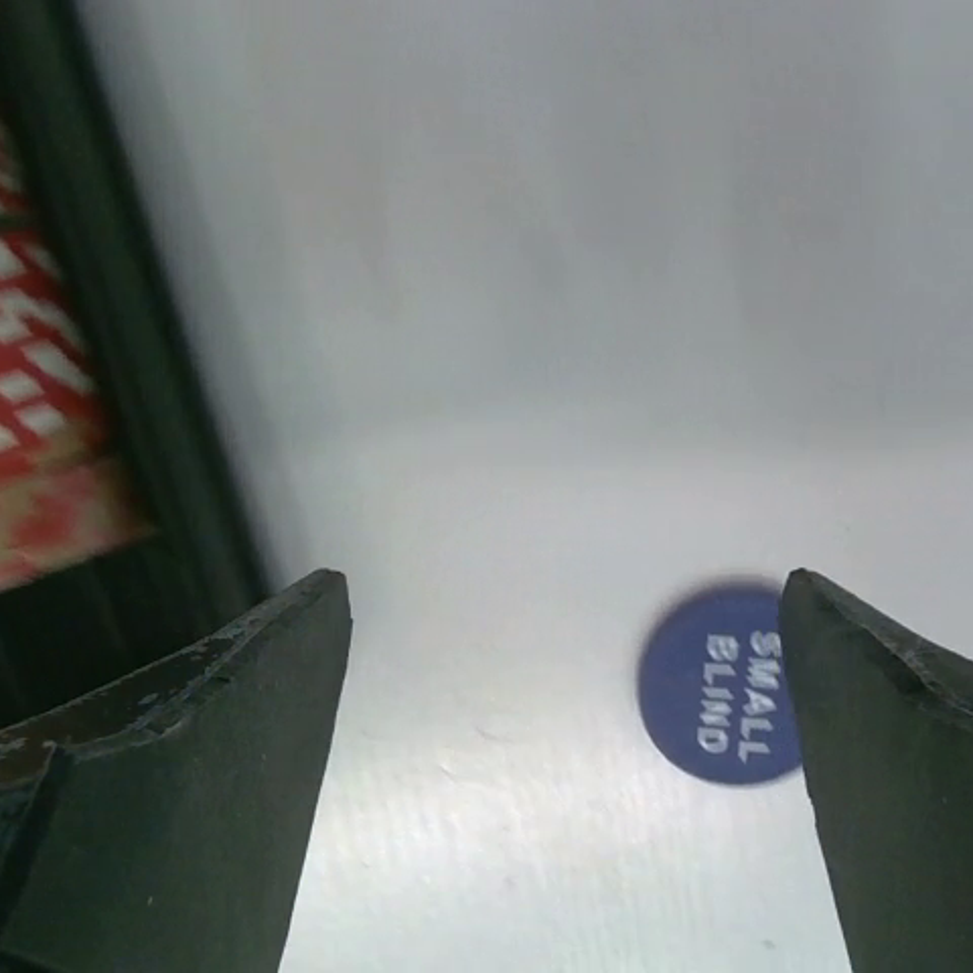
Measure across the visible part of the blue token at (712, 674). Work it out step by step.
Actual span ≈ 4.6 cm
Endpoints: (702, 591), (727, 784)
Span in pixels = sqrt((727 - 702)^2 + (784 - 591)^2) = 195 px
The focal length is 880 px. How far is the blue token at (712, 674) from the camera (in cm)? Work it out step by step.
Distance = focal length * actual span / span in pixels = 880 * 4.6 / 195 = 20.8 cm
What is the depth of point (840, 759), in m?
0.116
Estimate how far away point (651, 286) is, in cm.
18.6
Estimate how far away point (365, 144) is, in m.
0.183
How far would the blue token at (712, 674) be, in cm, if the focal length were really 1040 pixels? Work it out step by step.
Distance = focal length * actual span / span in pixels = 1040 * 4.6 / 195 = 24.5 cm
